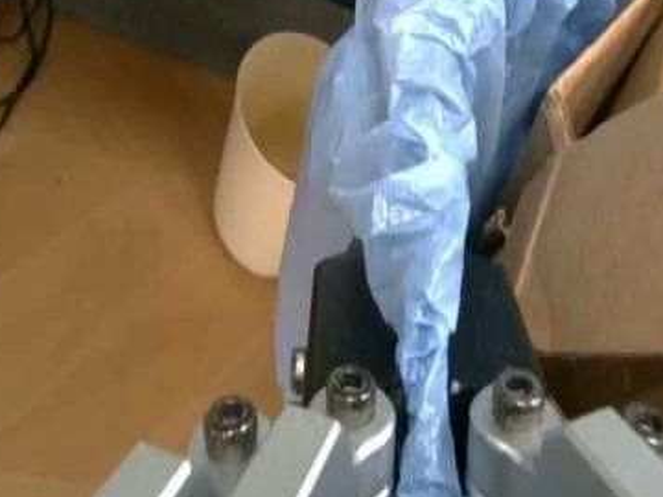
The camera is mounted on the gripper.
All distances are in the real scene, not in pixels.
Q1. What's the straight distance from point [258, 19] over to point [0, 116]?
A1. 43 cm

Q2. How far away does point [256, 69] sit from the point where this was shot?
A2. 90 cm

Q3. How much further from the camera does point [111, 59] appear to be than point [61, 332]?
A3. 19 cm

